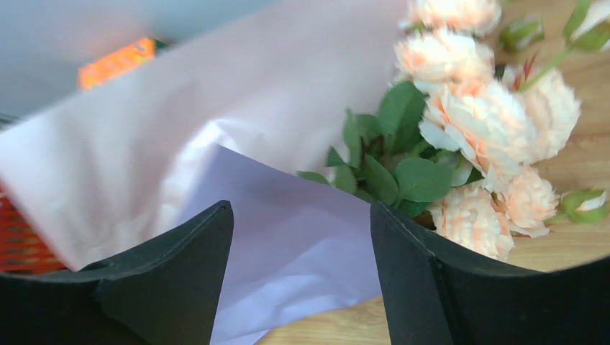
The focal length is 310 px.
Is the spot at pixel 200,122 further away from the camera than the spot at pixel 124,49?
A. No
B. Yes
A
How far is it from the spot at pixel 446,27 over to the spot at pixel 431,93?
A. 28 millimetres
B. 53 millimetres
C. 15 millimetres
B
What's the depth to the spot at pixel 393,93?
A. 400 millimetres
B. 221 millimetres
B
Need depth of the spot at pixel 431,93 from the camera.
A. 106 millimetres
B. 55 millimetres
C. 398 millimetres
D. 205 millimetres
D
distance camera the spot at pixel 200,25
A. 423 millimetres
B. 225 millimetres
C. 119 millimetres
A
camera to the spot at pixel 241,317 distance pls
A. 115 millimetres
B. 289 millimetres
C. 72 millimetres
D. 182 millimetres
B
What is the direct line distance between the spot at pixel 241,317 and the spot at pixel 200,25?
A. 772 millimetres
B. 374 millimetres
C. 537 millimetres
B
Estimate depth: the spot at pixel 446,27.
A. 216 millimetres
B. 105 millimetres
A
